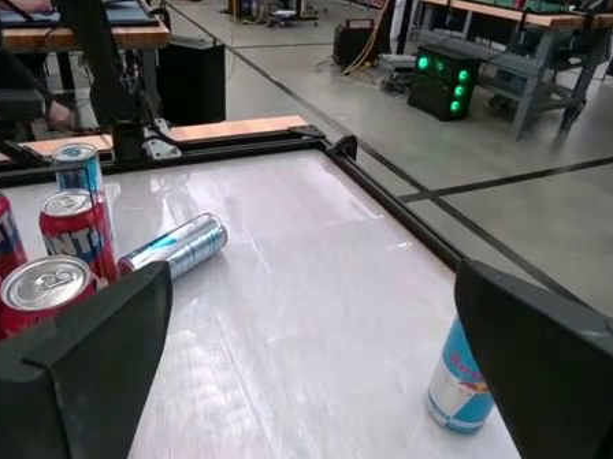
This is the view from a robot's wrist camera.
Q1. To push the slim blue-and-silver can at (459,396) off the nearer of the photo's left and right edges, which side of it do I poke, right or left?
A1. left

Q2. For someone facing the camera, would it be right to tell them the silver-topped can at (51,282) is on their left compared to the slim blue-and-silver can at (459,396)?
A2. no

